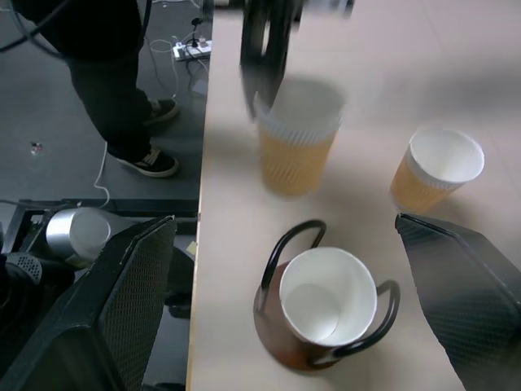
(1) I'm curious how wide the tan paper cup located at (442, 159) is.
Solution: 7 cm.
